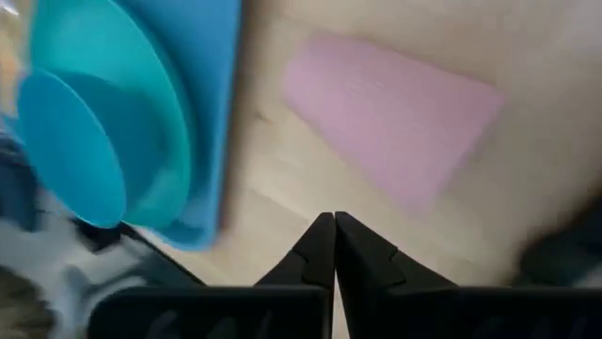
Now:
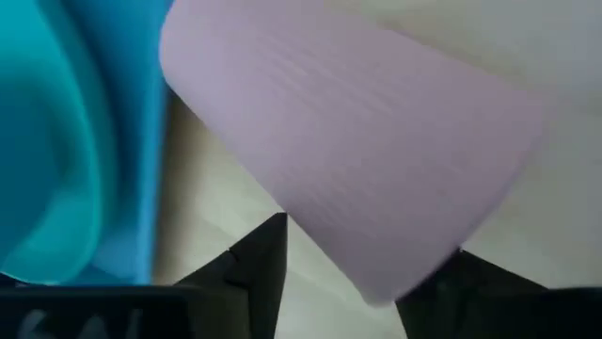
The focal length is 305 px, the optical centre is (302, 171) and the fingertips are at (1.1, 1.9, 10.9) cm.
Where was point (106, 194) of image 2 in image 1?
[192, 170]
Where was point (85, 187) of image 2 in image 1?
[177, 165]
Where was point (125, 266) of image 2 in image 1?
[197, 220]
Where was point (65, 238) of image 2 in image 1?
[160, 200]
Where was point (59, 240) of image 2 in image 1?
[157, 201]
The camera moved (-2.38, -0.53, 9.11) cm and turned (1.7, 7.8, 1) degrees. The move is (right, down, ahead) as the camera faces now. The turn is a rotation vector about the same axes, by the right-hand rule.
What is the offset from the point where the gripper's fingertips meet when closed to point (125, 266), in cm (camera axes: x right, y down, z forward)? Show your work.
Match in image 1: (197, 220)
Lens distortion: small
With the camera's turn undone = (197, 220) rotated by (-1.7, -7.8, -1) degrees = (148, 235)
Shift in y = 235 - 266 = -31 px
Pixels from centre = 235 - 171 = 64 px
Depth = (focal length × move down - pixels from centre × move ahead) / shift = (305 × (-0.53) - 64 × 9.11) / (-31) = (-161.65 - 583.04) / (-31) = -744.69 / (-31) = 24.0 cm
Right of the camera = (x - centre x) × depth / focal length = (125 - 302) × 24.0 / 305 = -13.9 cm
Down from the camera = (y - centre y) × depth / focal length = (266 - 171) × 24.0 / 305 = 7.5 cm
From the fingertips = (right, down, depth) - fingertips = (-13.9, 7.5, 24.0) - (1.1, 1.9, 10.9) = (-15.0, 5.6, 13.1) cm
Would the fingertips close on that exact spot? no
